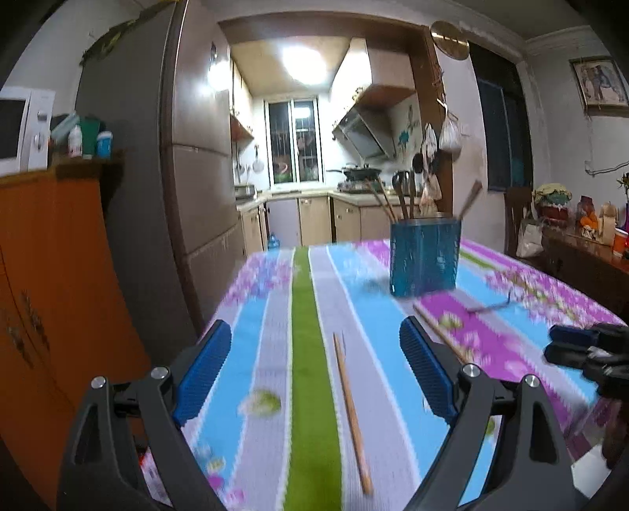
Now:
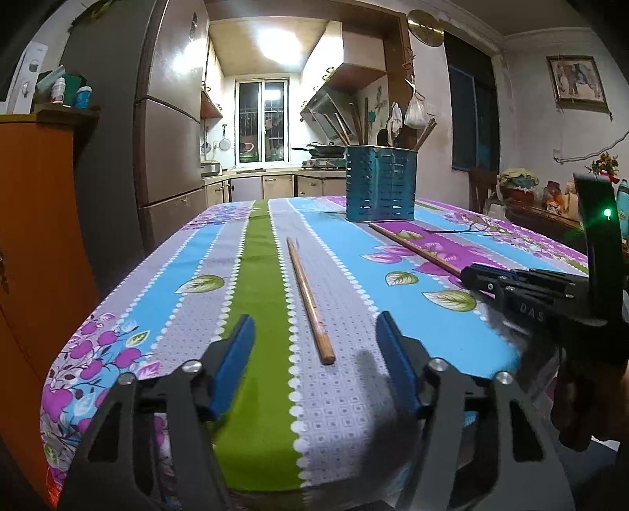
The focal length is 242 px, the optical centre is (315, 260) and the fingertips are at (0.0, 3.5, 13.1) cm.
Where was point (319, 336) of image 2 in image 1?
[364, 477]
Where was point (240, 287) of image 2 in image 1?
[296, 416]
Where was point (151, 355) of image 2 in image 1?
[234, 483]
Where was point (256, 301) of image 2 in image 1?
[312, 440]
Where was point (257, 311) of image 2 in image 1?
[314, 451]
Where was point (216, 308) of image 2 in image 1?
[278, 442]
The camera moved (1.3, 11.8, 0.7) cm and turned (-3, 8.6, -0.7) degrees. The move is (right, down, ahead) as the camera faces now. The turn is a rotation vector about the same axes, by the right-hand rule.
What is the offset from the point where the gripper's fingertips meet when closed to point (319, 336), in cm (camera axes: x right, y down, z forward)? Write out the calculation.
In image 1: (364, 477)
Lens distortion: too large to triangulate
Estimated depth ≈ 13.6 cm
Right of the camera ≈ 0.3 cm
Down from the camera ≈ 4.5 cm
From the fingertips = (right, down, depth) - fingertips = (0.3, 4.5, 13.6) - (0.0, 3.5, 13.1) = (0.3, 1.0, 0.5) cm
Between the fingers? maybe
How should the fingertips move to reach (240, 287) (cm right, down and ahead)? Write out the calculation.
In image 1: (296, 416)
Lens distortion: too large to triangulate
Estimated depth ≈ 20.3 cm
Right of the camera ≈ -6.5 cm
Down from the camera ≈ 2.4 cm
From the fingertips = (right, down, depth) - fingertips = (-6.5, 2.4, 20.3) - (0.0, 3.5, 13.1) = (-6.5, -1.1, 7.2) cm
Between the fingers? no
